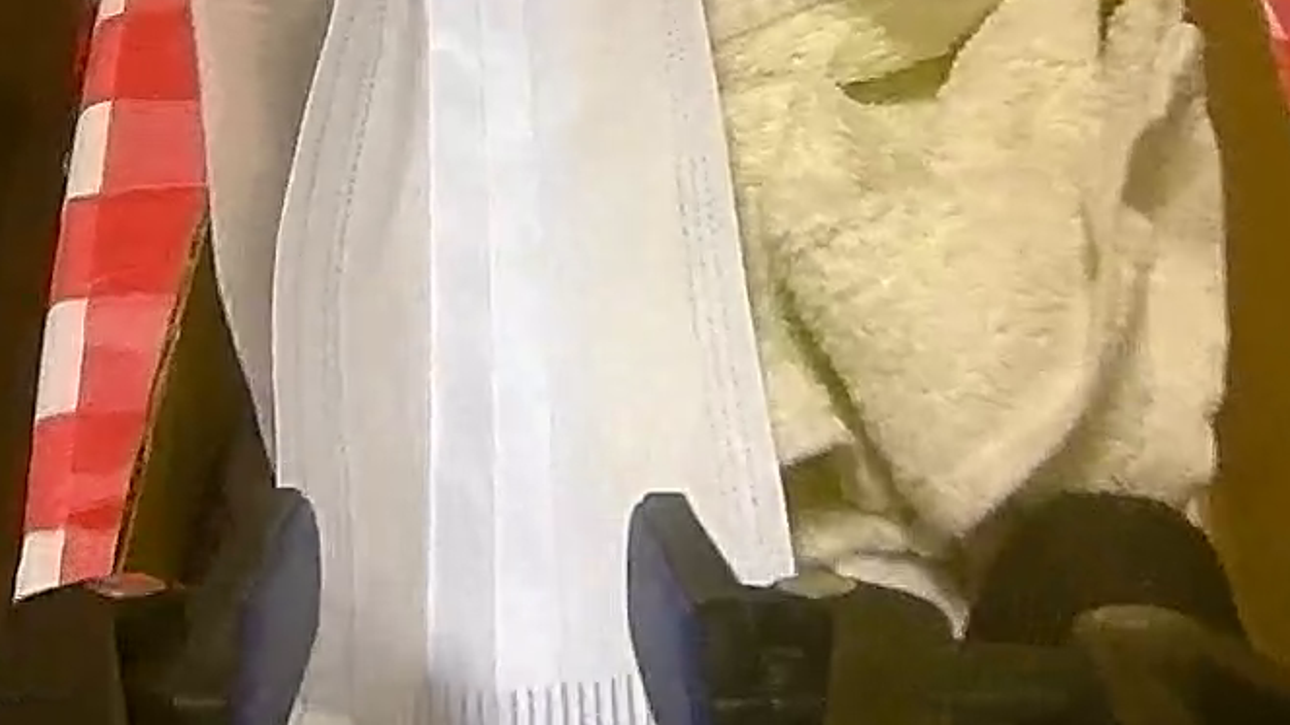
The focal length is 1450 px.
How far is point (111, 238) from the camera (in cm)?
30.9
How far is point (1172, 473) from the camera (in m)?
0.229
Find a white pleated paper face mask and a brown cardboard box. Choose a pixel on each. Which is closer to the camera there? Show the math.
White pleated paper face mask: at (511, 304), depth ≈ 23.2 cm
Brown cardboard box: at (1279, 187), depth ≈ 26.9 cm
Comparison: 23.2 < 26.9
Answer: white pleated paper face mask
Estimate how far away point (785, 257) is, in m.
0.220
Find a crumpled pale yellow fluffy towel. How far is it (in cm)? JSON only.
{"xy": [968, 187], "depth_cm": 21.6}
